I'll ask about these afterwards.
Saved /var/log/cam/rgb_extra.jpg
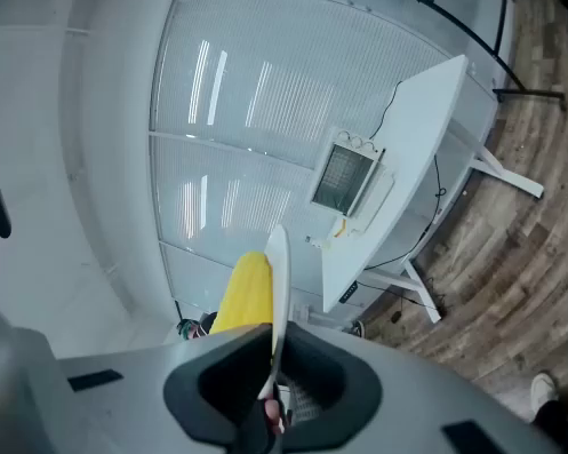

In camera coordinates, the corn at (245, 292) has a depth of 0.128 m.
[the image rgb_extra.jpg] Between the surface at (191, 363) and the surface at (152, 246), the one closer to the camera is the surface at (191, 363).
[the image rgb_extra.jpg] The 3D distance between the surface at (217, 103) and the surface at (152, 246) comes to 1.657 m.
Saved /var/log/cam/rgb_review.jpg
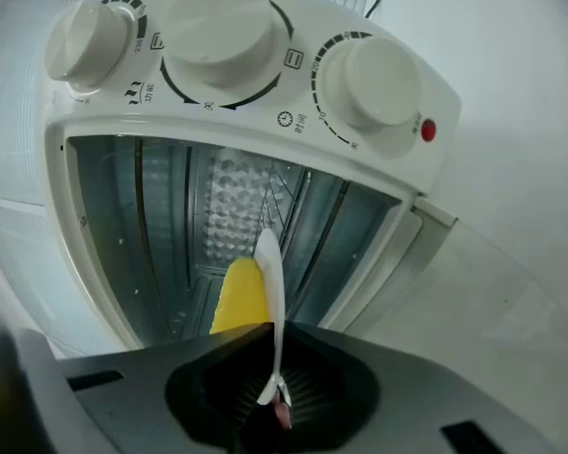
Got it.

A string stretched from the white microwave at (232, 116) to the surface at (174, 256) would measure 0.303 m.
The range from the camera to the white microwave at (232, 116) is 0.059 m.
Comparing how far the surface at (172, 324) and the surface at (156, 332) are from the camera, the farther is the surface at (172, 324).
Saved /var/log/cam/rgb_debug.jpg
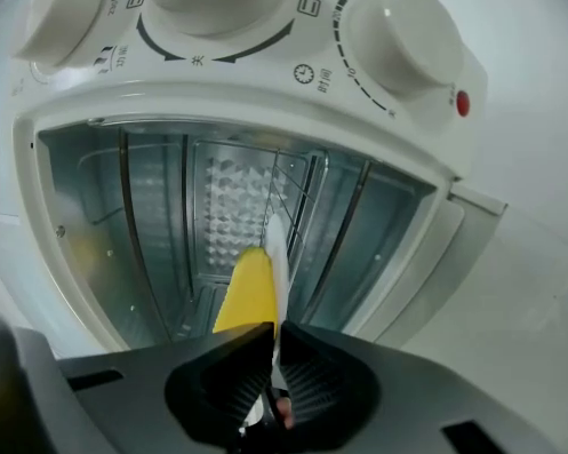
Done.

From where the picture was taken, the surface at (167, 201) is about 0.214 m away.
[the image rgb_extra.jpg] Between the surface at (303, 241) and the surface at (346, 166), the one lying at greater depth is the surface at (303, 241).
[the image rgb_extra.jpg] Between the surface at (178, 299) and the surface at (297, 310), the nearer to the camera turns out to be the surface at (297, 310).
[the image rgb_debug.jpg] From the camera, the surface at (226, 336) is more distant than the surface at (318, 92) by 0.030 m.
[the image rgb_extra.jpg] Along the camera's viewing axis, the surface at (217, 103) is 0.949 m out.
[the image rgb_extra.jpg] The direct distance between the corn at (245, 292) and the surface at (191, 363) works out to 0.080 m.
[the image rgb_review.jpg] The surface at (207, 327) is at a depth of 0.269 m.
